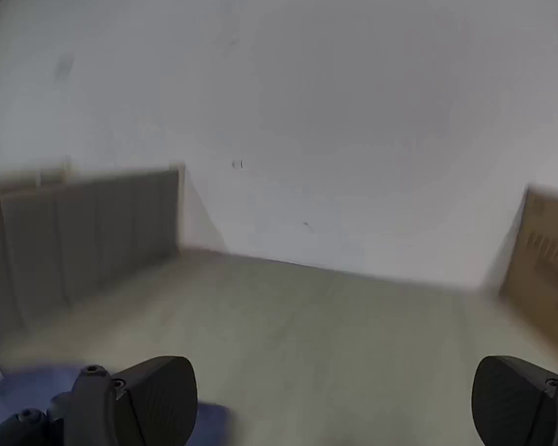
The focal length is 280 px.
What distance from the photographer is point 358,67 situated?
3.124 feet

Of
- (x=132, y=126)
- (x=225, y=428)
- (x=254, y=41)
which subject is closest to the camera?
(x=225, y=428)

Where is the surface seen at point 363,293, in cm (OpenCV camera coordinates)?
(29.1, 24.6, 91.8)

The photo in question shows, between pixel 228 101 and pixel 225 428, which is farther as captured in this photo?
pixel 228 101

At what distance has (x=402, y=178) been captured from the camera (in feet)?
3.282

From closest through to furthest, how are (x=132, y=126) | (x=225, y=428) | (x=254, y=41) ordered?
(x=225, y=428) < (x=254, y=41) < (x=132, y=126)

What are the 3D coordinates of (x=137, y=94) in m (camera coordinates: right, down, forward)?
(-0.732, -0.632, 1.214)

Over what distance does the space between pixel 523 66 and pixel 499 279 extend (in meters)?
0.984

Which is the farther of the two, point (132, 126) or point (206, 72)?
point (132, 126)

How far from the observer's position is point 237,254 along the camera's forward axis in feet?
4.032

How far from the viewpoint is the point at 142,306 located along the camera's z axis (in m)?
0.723

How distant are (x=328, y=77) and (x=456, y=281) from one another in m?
1.018

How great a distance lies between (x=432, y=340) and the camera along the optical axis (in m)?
0.629

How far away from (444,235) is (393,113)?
541 millimetres

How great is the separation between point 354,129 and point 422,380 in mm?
885

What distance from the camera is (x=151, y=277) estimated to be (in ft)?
2.995

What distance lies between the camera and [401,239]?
3.435ft

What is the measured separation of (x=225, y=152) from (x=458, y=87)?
3.279ft

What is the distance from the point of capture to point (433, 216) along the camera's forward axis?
3.266 ft

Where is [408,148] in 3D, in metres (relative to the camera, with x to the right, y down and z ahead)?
(0.491, -0.298, 0.971)

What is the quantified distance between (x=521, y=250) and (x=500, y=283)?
0.194 metres

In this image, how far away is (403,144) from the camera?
973 millimetres

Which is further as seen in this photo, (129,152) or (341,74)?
(129,152)
